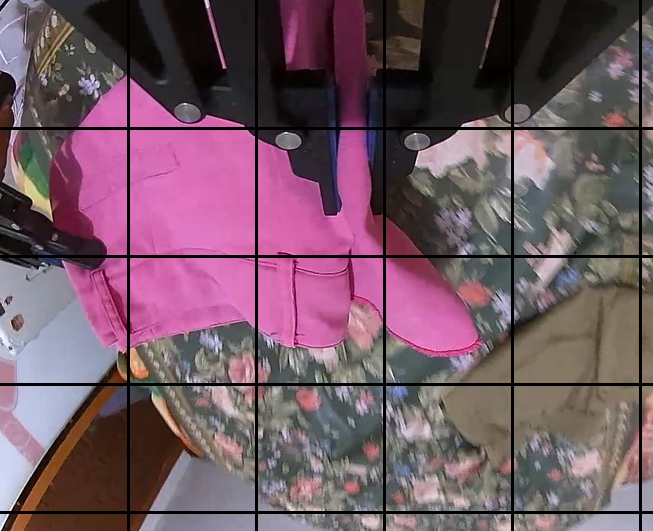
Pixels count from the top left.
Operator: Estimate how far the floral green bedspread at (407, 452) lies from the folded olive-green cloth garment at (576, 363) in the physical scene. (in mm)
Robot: 208 millimetres
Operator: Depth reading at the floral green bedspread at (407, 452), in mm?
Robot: 285 millimetres
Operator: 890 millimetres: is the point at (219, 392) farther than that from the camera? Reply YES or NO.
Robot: NO
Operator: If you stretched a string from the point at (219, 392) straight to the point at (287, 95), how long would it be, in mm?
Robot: 373 millimetres
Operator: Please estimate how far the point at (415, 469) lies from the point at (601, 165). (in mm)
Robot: 448 millimetres
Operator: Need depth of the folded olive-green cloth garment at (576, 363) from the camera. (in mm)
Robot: 263 millimetres
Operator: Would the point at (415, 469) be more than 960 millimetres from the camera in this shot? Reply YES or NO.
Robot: NO
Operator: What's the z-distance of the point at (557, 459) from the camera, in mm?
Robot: 317 millimetres
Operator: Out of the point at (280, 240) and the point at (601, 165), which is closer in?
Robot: the point at (280, 240)
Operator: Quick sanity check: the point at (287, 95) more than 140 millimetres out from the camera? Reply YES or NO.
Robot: NO
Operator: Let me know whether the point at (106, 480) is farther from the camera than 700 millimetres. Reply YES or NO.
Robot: YES
